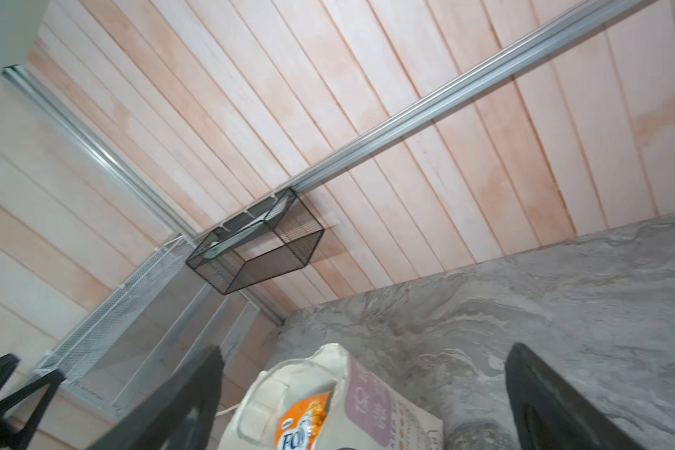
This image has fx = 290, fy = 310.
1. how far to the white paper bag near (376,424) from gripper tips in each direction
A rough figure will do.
Right 0.01m; down 0.29m; forward 0.13m
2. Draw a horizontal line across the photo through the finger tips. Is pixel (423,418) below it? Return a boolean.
True
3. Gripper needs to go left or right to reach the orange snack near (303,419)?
Left
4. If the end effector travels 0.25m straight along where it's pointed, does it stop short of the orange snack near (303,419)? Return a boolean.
False
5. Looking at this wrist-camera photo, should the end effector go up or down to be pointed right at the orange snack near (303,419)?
Down
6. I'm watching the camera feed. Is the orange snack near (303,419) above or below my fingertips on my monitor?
Below
